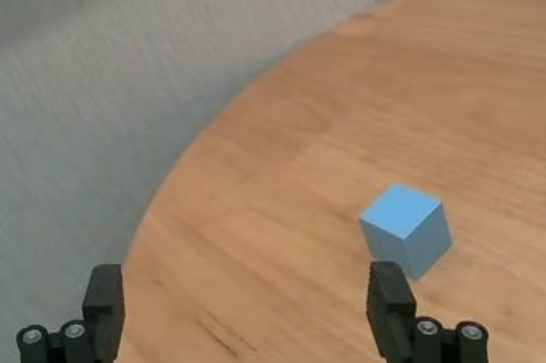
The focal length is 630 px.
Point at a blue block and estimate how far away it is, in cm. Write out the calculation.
Location: (406, 228)
Edges: (376, 199), (437, 260)
Size in the image = √((437 - 376)² + (260 - 199)²) = 86 px
Physical size ≈ 4.2 cm
Depth = focal length · physical size / size in the image = 630 · 4.2 / 86 = 30.8 cm
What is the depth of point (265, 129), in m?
0.472
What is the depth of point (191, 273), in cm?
37.4
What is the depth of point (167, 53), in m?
0.520
